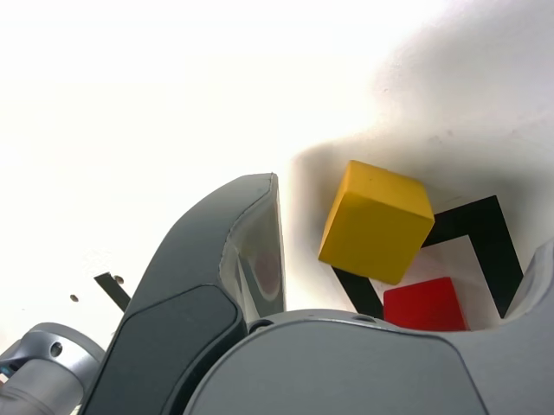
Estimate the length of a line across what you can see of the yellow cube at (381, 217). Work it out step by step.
Real size ≈ 5.5 cm
Opposite edges: (360, 276), (397, 174)
Size in pixels = √((397 − 360)² + (276 − 174)²) = 109 px
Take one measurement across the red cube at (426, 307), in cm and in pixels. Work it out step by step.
Real size ≈ 4.0 cm
Opposite edges: (385, 313), (459, 303)
Size in pixels = √((459 − 385)² + (313 − 303)²) = 75 px
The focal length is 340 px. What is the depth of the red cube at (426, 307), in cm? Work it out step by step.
Depth = focal length × real size / size in pixels = 340 × 4.0 / 75 = 18.1 cm
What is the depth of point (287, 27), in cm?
15.7
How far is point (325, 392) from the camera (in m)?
0.05
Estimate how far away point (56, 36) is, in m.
0.19
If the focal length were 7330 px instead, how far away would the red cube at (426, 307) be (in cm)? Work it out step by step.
Depth = focal length × real size / size in pixels = 7330 × 4.0 / 75 = 390.9 cm
